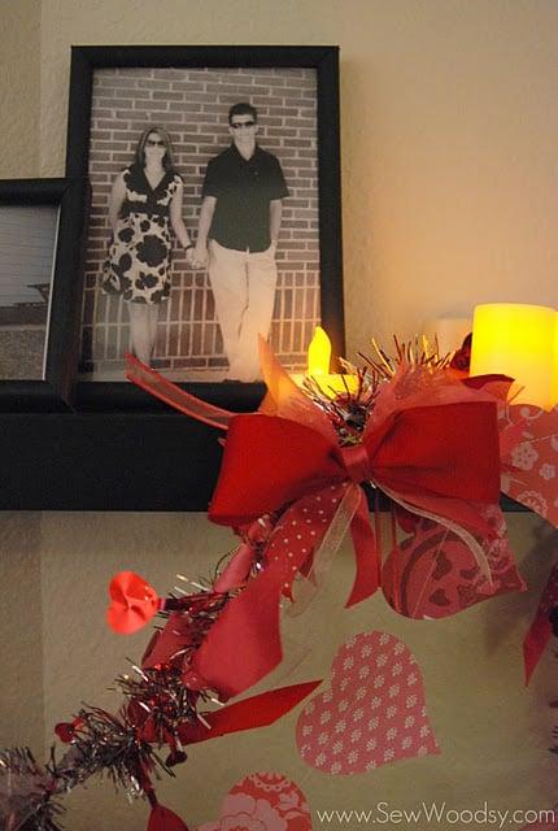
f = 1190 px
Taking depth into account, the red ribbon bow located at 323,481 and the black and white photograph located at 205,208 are 30.4cm apart.
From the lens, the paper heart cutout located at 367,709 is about 76.9cm away.
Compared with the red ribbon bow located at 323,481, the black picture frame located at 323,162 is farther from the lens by 21.0cm.
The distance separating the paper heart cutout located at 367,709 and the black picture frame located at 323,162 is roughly 43.6cm.
